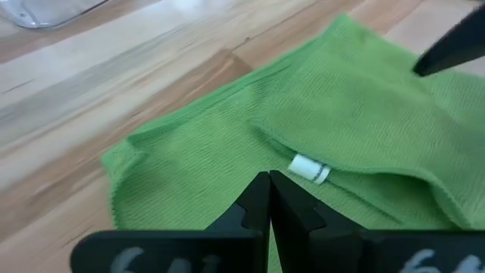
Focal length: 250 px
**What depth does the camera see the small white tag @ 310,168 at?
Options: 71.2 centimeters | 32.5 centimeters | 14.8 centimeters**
14.8 centimeters

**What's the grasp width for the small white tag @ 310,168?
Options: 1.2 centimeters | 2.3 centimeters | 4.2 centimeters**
1.2 centimeters

